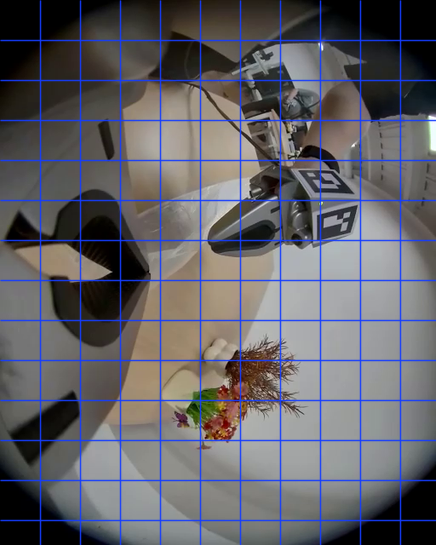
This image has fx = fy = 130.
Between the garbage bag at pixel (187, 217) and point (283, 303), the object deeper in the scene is point (283, 303).
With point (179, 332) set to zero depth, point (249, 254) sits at -0.07 m.
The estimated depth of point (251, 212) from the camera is 0.14 m.
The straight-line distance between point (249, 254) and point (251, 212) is 0.07 m.
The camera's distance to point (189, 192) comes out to 0.23 m.
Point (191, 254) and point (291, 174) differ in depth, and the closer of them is point (291, 174).
